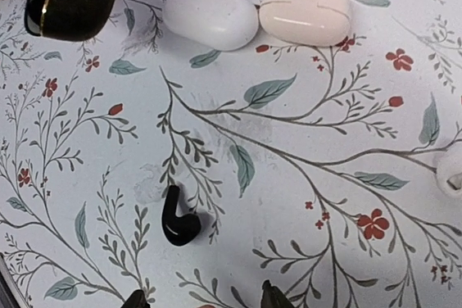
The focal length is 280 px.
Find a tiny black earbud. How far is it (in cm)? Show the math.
Pixel: (181, 229)
Opposite edges: (165, 201), (191, 240)
Size in the image = √((191 - 165)² + (240 - 201)²) = 47 px
Physical size ≈ 2.3 cm
Depth = focal length × physical size / size in the image = 280 × 2.3 / 47 = 13.7 cm
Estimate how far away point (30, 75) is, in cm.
22.3
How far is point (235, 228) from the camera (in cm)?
13.3
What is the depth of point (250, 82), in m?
0.152
